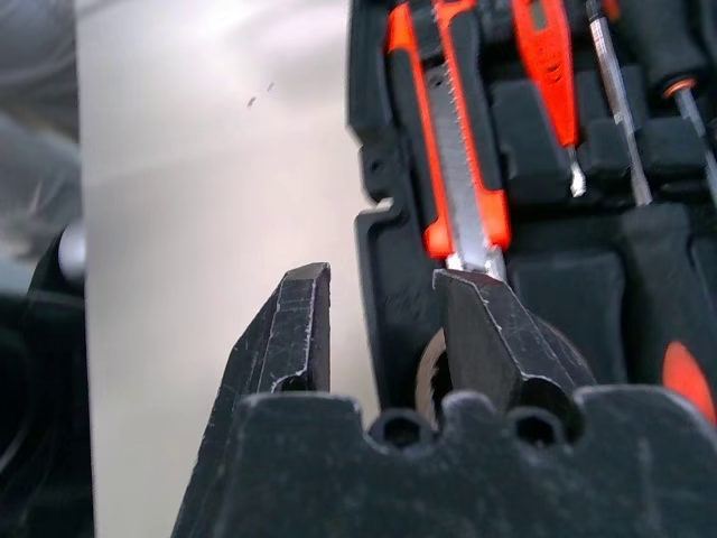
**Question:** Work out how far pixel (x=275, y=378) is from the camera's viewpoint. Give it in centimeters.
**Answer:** Around 6.4 cm.

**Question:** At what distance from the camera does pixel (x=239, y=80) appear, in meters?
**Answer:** Close to 0.207 m.

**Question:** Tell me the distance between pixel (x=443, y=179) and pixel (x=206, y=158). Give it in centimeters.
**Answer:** Roughly 10.6 cm in a straight line.

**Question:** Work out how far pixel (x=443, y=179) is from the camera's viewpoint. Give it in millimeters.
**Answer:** About 155 mm.

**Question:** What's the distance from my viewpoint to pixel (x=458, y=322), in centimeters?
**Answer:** Roughly 10.4 cm.

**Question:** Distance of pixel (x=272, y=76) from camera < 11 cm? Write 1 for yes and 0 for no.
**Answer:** 0

